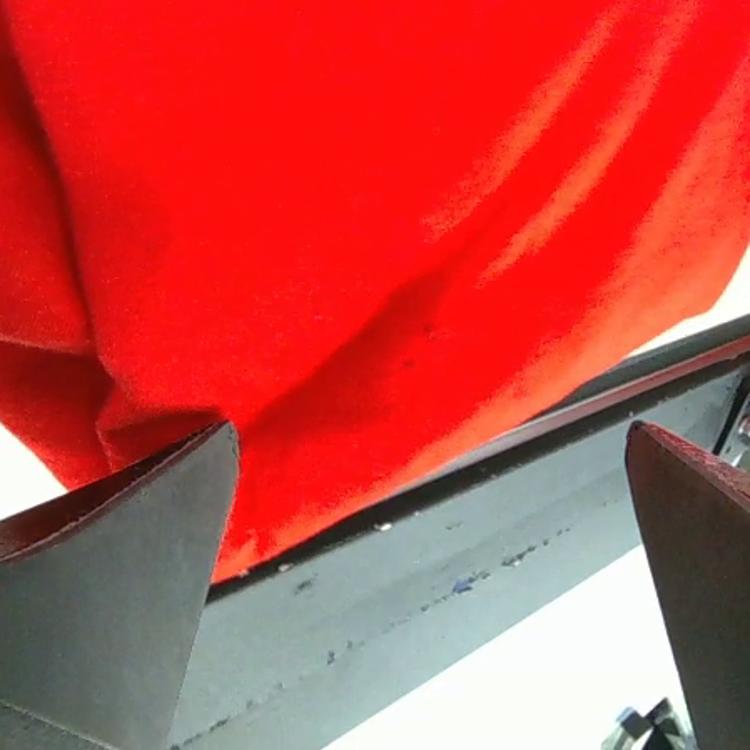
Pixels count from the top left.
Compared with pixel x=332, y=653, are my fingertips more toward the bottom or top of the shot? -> top
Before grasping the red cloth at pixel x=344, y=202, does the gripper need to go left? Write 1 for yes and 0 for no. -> 1
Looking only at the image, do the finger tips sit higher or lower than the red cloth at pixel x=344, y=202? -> lower
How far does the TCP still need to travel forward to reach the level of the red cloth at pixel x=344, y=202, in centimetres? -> 2.7 centimetres
